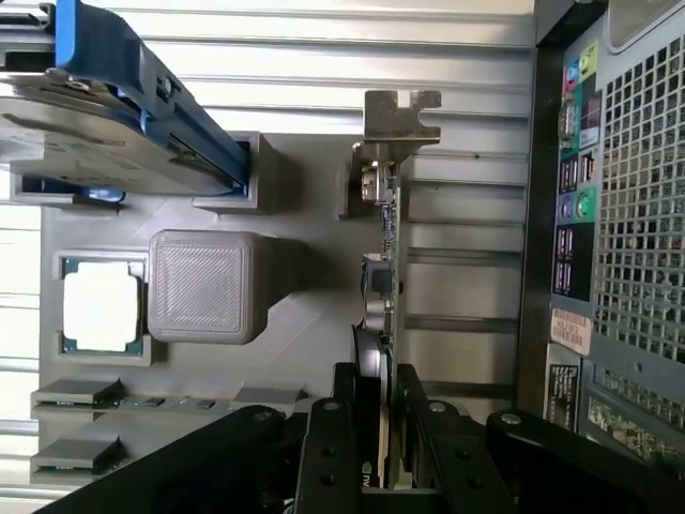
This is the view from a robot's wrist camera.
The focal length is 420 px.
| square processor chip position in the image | <102, 304> |
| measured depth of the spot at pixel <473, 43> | 25 cm |
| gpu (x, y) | <381, 268> |
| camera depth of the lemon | not in the image |
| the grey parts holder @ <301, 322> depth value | 25 cm |
